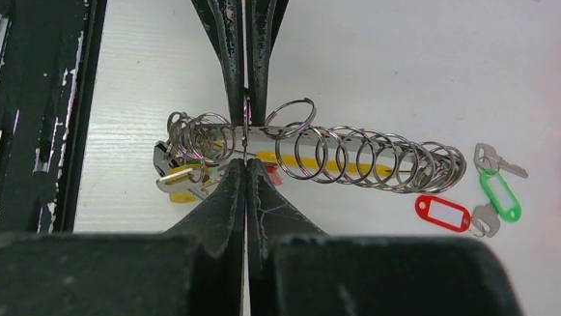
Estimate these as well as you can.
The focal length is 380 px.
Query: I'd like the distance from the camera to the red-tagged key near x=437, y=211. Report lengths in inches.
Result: 12.3 inches
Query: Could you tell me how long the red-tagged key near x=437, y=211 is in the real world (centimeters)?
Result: 4.9 centimeters
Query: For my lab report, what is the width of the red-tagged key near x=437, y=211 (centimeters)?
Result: 2.1 centimeters
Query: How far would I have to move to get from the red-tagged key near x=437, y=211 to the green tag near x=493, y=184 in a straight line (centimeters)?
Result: 6.1 centimeters
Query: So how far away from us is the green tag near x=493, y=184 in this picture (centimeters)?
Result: 32.6 centimeters
